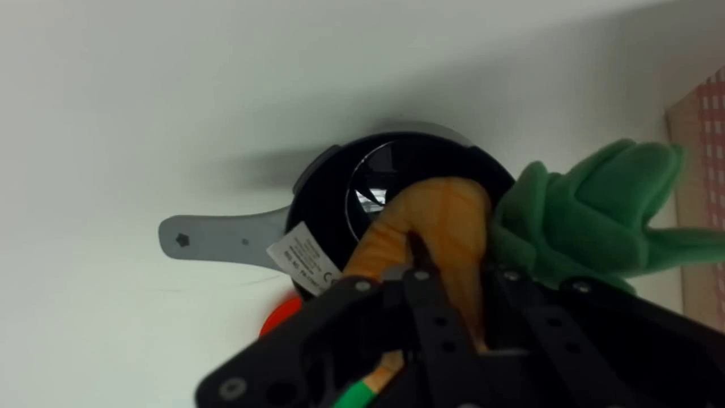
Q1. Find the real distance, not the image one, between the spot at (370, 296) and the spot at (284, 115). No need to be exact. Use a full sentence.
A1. Between the spot at (370, 296) and the spot at (284, 115), the distance is 19 cm.

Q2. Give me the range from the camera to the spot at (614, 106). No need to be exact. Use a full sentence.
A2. The spot at (614, 106) appears at a camera distance of 25 cm.

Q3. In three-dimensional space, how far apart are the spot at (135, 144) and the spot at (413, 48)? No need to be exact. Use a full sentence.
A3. A straight line from the spot at (135, 144) to the spot at (413, 48) would be 20 cm long.

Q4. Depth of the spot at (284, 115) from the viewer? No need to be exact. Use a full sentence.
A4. The spot at (284, 115) sits 27 cm from the camera.

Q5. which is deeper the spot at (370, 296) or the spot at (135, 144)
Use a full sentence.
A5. Checking the spot at (370, 296) against the spot at (135, 144), the farther from the camera turns out to be the spot at (135, 144).

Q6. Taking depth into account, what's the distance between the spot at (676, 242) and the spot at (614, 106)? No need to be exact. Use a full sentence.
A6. As the crow flies, the spot at (676, 242) to the spot at (614, 106) is 14 cm.

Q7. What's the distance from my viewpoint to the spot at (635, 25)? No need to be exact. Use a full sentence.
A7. The distance between the lens and the spot at (635, 25) is 24 cm.

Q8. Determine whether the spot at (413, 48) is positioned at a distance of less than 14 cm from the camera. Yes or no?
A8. No.

